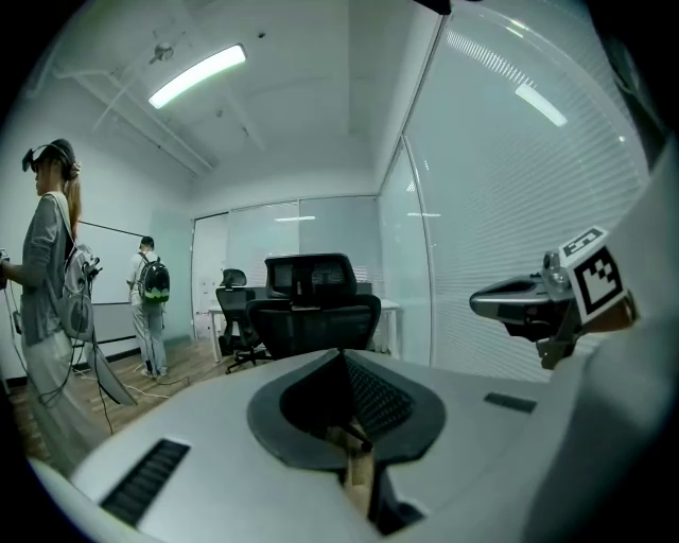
Question: Is it the case that pixel (338, 283) is closer to the camera than pixel (227, 193)?
Answer: Yes

Question: Depth estimate for pixel (449, 193), please. In centimeters, please. Roughly is fine.
Answer: 85 centimeters

Question: I need to know: is pixel (300, 330) nearer the camera than pixel (260, 159) is?
Answer: Yes

Question: please estimate depth for pixel (364, 292)
In centimeters, please. Roughly is fine.
Answer: 235 centimeters

Question: Depth of pixel (407, 273) from the viewer (centimeters)? Roughly is fine.
Answer: 156 centimeters

Question: What is the direct line distance between pixel (300, 330) and pixel (338, 283) (centimeters)? Roughly is fine.
Answer: 23 centimeters

